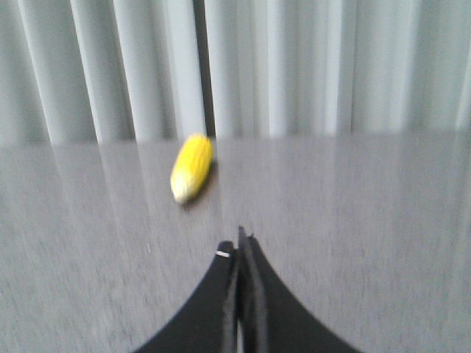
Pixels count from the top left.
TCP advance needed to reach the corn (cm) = 38
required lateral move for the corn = left
